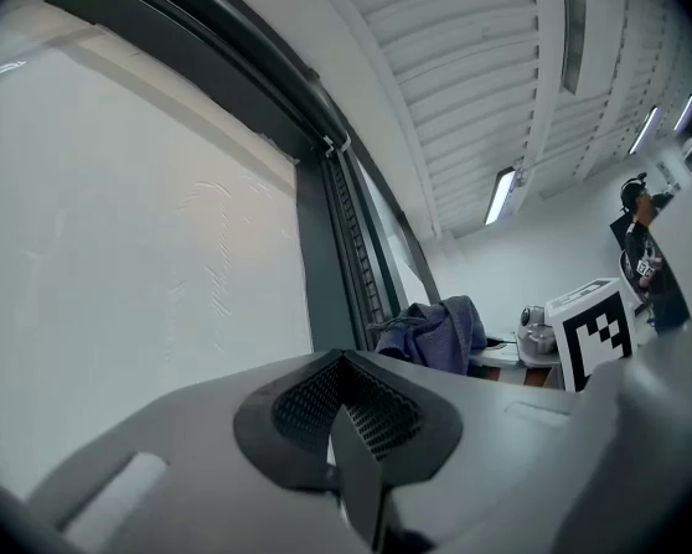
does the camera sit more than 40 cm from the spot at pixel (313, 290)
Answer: No.
